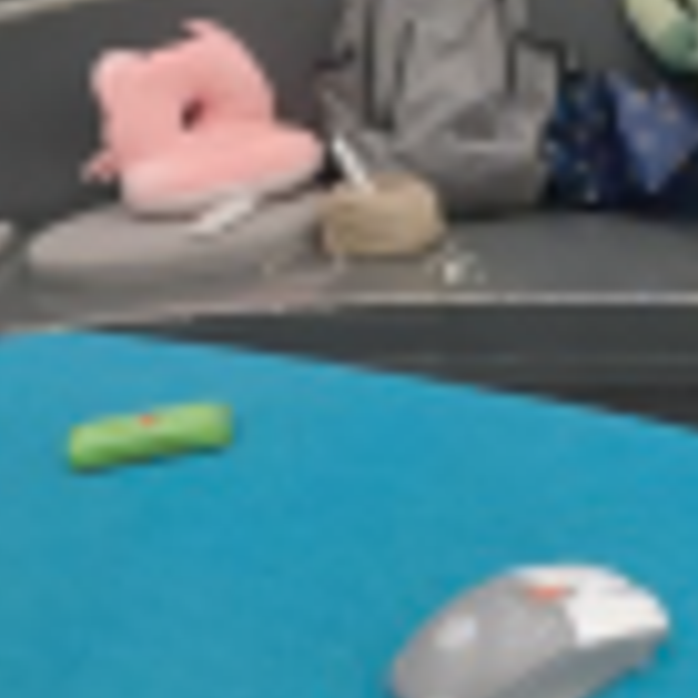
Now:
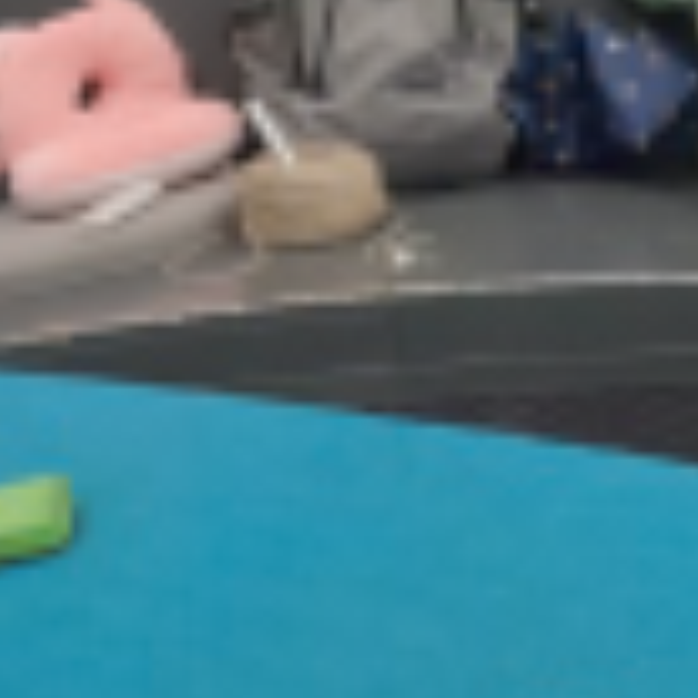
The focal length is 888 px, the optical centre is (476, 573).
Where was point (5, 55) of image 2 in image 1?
[119, 77]
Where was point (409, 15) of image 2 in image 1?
[466, 69]
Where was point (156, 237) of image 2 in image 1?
[255, 243]
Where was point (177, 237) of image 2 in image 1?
[272, 245]
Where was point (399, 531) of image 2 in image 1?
[454, 446]
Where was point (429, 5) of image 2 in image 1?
[483, 60]
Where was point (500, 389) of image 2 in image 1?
[527, 378]
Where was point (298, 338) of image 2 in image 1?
[373, 330]
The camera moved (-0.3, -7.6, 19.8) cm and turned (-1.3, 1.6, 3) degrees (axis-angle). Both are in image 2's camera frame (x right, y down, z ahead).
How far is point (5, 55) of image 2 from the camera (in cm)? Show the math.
Same point in image 1: (119, 77)
Lens distortion: too large to triangulate
Estimated depth ≈ 81.6 cm
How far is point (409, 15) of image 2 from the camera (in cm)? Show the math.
Same point in image 1: (466, 69)
Lens distortion: too large to triangulate
Estimated depth ≈ 87.7 cm
